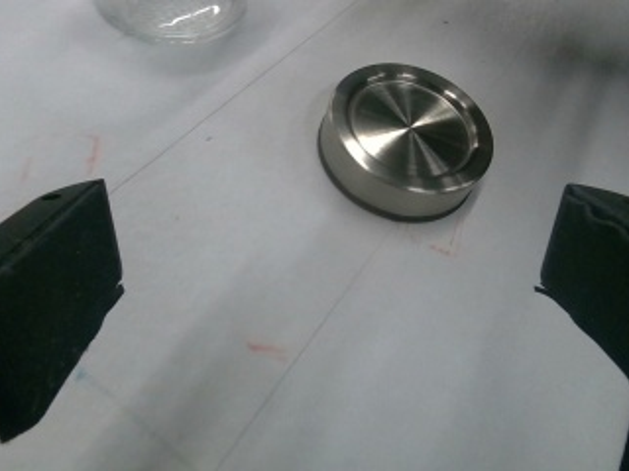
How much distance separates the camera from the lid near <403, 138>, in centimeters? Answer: That's 17.6 centimeters.
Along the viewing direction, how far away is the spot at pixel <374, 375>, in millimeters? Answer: Maybe 146 millimeters.
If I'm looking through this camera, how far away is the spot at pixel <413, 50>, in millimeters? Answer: It's 234 millimeters away.
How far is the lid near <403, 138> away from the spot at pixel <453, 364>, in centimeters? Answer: ~9.0 centimeters
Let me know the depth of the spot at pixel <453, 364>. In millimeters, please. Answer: Looks like 153 millimeters.
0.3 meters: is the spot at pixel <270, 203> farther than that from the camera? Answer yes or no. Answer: No.
